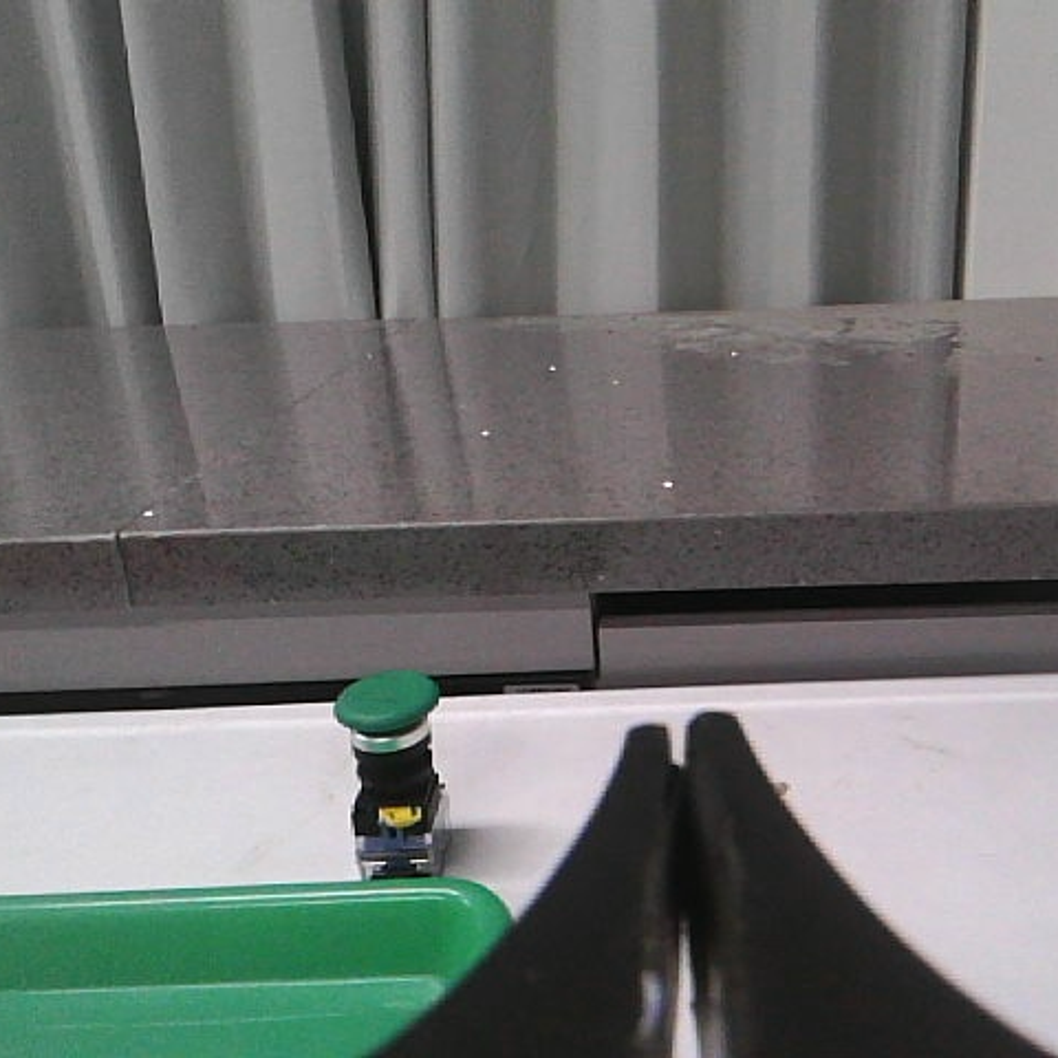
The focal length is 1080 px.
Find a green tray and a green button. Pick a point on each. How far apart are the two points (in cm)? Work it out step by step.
Green tray: pixel (265, 968), depth ≈ 38.0 cm
Green button: pixel (386, 704), depth ≈ 40.8 cm
Gap in the image plane ≈ 9.3 cm
Depth gap = 40.8 - 38.0 = 2.8 cm
Straight-line distance = √(gap in the image plane² + depth gap²) = √(9.3² + 2.8²) = 9.7 cm
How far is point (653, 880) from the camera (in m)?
0.08
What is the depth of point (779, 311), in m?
1.09
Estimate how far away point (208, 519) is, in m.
0.54
